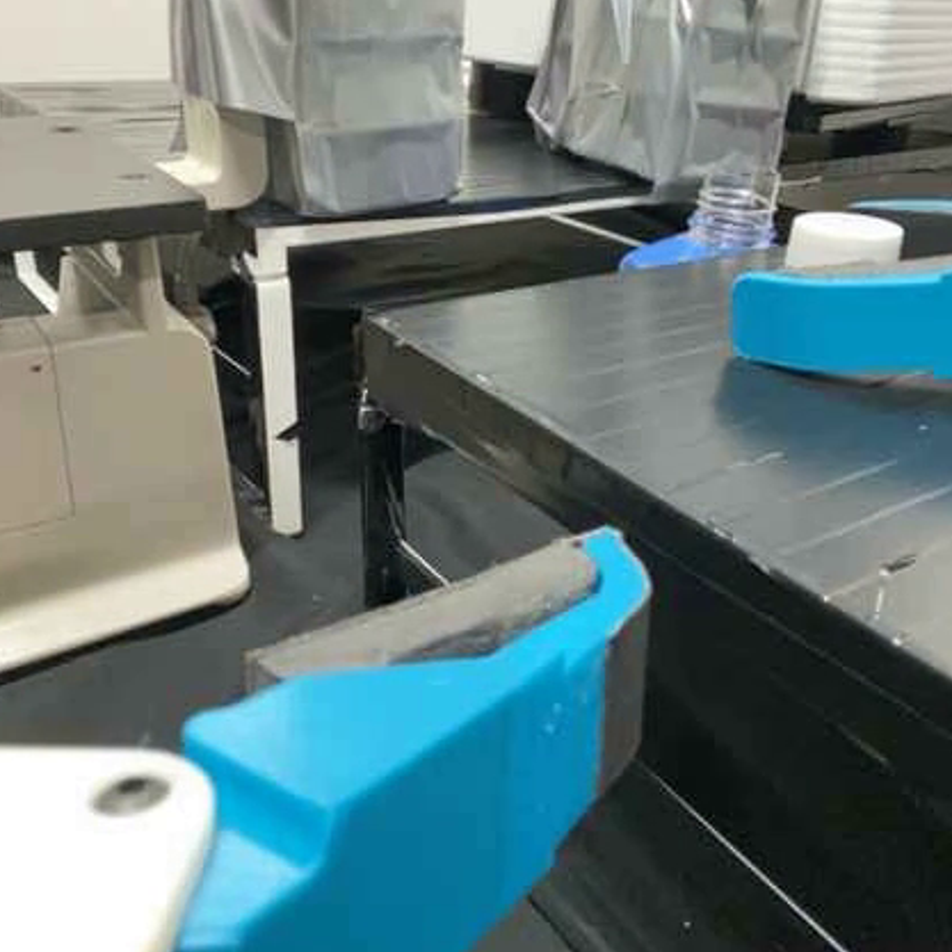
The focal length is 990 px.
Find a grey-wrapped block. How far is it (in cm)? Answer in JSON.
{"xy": [702, 92], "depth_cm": 50.2}
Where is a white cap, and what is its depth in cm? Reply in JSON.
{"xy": [823, 236], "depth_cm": 35.0}
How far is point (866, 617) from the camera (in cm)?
18.3
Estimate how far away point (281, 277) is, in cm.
43.4
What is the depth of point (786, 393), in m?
0.279
